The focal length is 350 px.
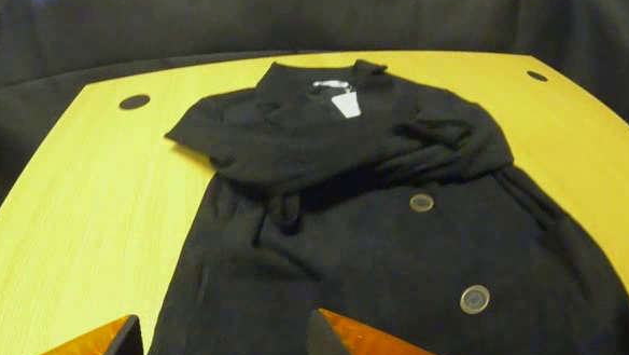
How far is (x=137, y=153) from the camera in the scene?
0.353 m

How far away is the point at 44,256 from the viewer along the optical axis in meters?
0.222

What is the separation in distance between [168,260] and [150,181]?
0.376 ft

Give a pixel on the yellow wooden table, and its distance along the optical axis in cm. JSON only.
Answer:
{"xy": [69, 214], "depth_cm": 26.7}

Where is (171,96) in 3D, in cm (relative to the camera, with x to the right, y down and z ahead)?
(-21.4, -14.4, 47.8)

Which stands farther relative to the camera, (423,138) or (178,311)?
(423,138)

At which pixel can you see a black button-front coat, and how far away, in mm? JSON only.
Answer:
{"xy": [349, 245], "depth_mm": 254}

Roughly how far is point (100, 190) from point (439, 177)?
0.337 m

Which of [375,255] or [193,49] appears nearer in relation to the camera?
[375,255]

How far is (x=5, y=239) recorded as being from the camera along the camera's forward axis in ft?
0.743

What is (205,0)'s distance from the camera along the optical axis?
61.4 centimetres

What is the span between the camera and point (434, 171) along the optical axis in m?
0.305

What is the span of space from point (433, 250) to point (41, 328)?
0.307 meters

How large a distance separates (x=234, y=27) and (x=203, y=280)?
649mm

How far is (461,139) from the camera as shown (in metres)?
0.327

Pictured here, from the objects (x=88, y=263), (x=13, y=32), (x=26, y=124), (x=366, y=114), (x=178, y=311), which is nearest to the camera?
(x=178, y=311)

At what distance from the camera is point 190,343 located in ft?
0.596

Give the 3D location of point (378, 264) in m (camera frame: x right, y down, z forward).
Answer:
(0.049, 0.071, 0.240)

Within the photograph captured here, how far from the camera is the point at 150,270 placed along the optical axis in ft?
0.762
